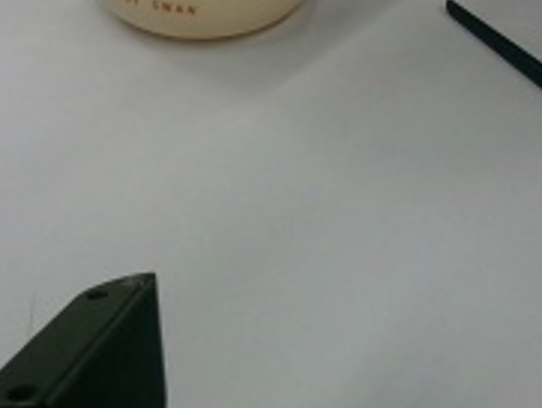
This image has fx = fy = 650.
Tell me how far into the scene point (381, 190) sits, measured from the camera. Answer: Roughly 23.1cm.
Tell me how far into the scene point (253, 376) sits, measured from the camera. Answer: Roughly 18.6cm.
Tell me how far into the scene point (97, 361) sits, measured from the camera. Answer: Roughly 7.8cm.
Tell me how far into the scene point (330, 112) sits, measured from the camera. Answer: Roughly 26.0cm.
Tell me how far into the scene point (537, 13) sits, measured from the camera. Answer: Roughly 29.9cm.
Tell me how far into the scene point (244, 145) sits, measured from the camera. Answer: Roughly 25.0cm.
